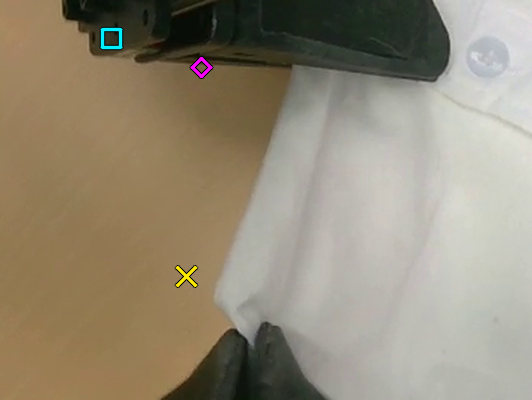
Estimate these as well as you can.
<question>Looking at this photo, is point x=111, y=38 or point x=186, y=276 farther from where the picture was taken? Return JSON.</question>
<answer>{"answer": "point x=186, y=276"}</answer>
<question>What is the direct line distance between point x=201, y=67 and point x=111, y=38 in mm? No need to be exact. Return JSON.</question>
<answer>{"answer_mm": 85}</answer>
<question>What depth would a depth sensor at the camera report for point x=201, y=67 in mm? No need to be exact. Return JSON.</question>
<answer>{"answer_mm": 223}</answer>
